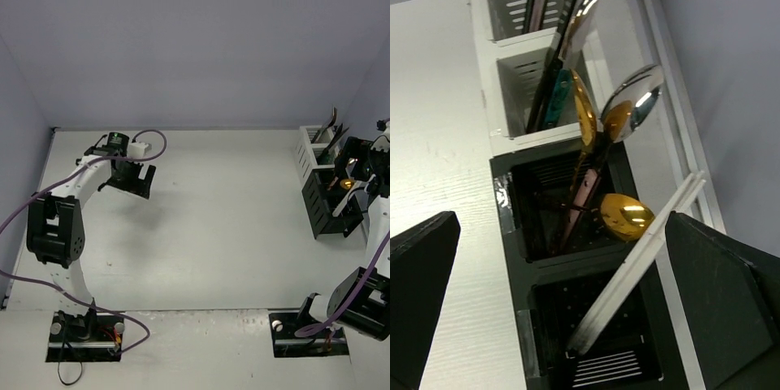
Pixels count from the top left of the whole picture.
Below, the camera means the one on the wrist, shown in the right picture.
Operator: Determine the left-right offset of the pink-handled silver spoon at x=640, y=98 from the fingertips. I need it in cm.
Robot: Right: 5.4 cm
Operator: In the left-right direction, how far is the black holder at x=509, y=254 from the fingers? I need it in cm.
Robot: Left: 3.7 cm
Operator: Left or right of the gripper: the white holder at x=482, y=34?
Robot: Left
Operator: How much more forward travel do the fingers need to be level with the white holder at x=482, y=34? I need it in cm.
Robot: 21.5 cm
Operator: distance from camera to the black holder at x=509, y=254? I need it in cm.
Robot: 26.5 cm
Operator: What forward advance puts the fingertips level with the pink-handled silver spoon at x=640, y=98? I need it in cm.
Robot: 11.5 cm
